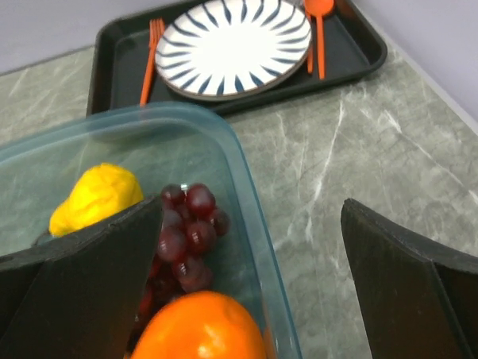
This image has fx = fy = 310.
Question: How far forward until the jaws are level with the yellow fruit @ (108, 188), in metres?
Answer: 0.059

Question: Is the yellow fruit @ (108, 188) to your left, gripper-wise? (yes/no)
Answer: Yes

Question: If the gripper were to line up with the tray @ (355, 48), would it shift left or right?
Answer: right

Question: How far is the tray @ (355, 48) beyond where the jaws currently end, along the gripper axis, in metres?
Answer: 0.273

